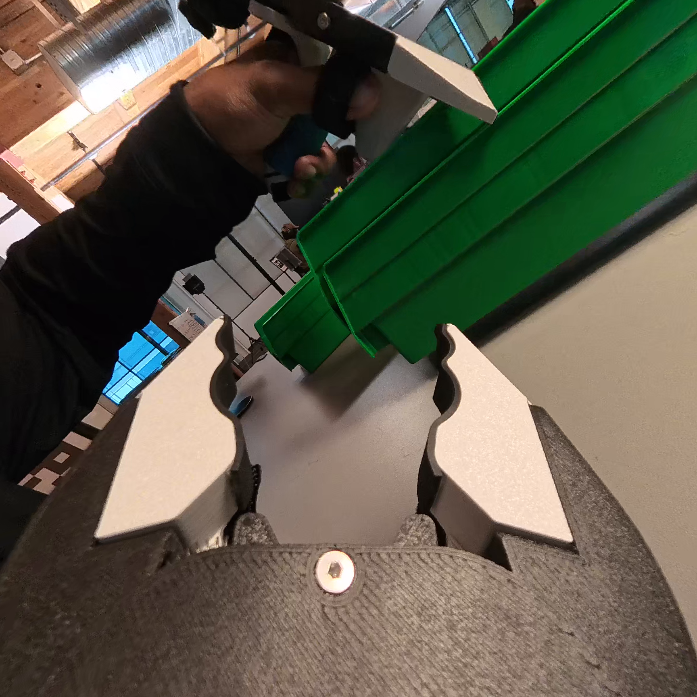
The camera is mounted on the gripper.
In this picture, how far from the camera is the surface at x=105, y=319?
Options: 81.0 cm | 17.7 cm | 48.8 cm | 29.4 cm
29.4 cm
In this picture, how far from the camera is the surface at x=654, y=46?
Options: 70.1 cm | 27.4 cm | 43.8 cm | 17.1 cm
17.1 cm
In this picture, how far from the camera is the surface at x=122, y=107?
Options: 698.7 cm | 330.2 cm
330.2 cm
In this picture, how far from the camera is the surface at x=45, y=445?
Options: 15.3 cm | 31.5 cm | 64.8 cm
31.5 cm
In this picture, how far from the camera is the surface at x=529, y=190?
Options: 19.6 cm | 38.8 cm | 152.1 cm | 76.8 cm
19.6 cm
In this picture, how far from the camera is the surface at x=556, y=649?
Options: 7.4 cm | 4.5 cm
4.5 cm
